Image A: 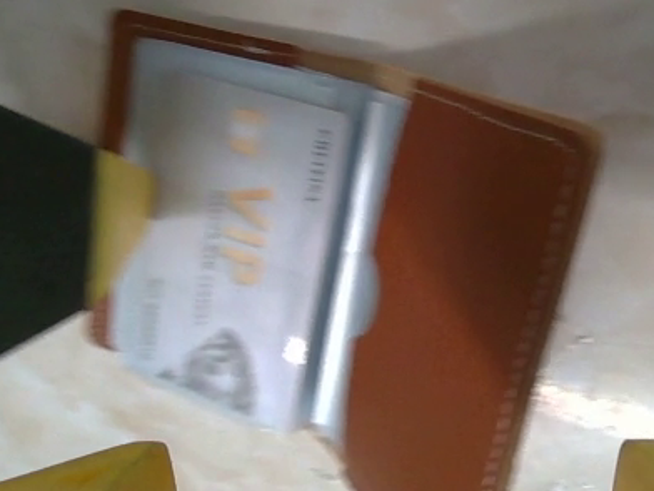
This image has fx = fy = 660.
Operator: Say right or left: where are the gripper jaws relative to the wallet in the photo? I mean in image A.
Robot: left
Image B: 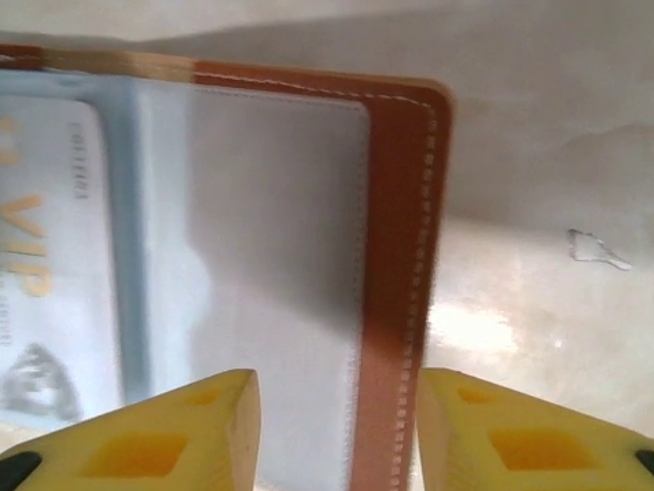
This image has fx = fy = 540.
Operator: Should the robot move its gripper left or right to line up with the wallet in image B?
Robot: left
